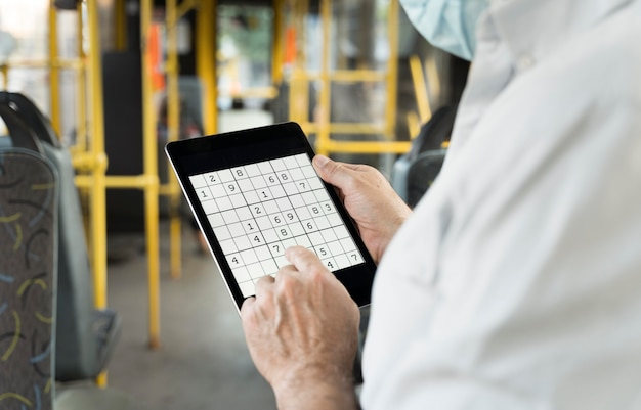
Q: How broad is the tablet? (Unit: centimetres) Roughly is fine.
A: Looks like 14 cm.
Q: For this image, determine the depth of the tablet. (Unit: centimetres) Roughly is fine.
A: Maybe 110 cm.
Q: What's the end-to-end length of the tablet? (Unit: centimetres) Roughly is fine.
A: Estimated 22 cm.
